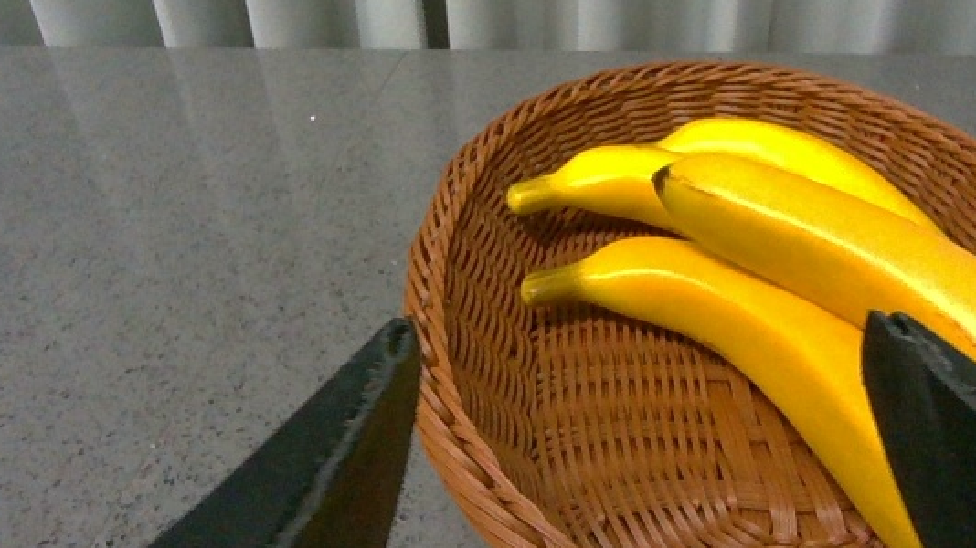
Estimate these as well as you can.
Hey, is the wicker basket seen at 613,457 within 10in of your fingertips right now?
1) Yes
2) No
1
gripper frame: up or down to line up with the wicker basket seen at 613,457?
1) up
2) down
2
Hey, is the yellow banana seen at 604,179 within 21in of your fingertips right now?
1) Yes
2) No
1
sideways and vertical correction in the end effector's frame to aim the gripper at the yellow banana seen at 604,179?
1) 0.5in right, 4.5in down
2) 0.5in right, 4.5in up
1
